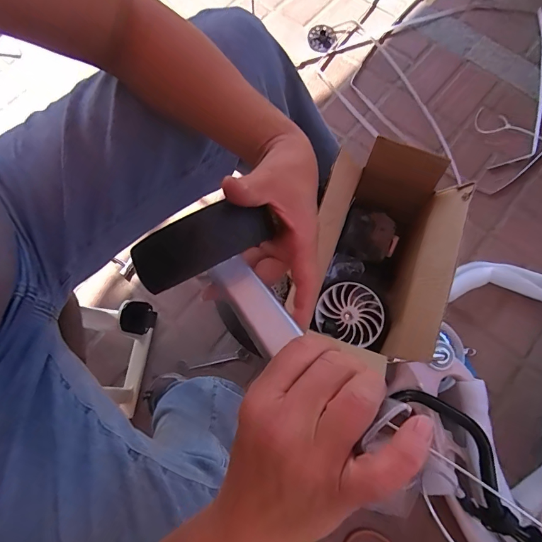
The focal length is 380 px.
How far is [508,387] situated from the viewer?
29.53 inches

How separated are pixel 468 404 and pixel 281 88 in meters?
0.597

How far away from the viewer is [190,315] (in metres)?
0.789

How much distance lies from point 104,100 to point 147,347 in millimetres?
516

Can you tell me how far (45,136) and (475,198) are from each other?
830 mm

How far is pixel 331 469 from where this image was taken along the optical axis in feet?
0.586

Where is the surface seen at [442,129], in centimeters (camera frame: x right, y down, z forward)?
(40.2, -32.9, 87.3)

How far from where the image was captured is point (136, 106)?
0.373 m

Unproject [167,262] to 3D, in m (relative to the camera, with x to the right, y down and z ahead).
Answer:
(-0.075, -0.006, 0.274)

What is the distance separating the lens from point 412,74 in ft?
3.095

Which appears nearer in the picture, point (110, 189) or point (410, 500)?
point (110, 189)

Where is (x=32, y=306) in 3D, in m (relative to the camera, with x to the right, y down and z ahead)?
(-0.240, 0.036, 0.383)

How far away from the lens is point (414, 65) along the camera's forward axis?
953 millimetres

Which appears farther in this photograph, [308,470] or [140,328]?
[140,328]

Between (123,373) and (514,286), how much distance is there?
0.813 meters

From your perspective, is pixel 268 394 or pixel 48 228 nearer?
pixel 268 394

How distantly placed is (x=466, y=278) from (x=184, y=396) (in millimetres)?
592

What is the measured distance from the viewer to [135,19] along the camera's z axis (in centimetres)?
33.1

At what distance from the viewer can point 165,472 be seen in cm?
35.0

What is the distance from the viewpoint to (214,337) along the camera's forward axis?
0.776m

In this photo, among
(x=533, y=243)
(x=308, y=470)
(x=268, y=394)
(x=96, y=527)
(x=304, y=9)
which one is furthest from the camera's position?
(x=304, y=9)

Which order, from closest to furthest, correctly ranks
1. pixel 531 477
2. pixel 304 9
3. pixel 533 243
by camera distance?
pixel 531 477, pixel 533 243, pixel 304 9

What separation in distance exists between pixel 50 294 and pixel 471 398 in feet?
2.184
